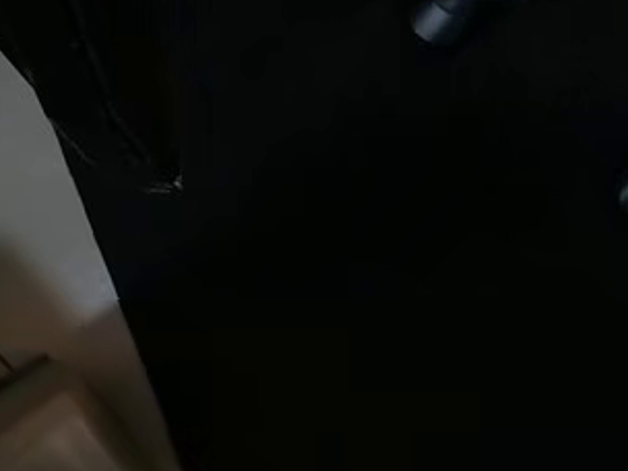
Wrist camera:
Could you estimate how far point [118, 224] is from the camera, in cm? 69.6
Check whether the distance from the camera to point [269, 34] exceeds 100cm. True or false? false
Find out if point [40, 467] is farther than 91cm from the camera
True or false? false
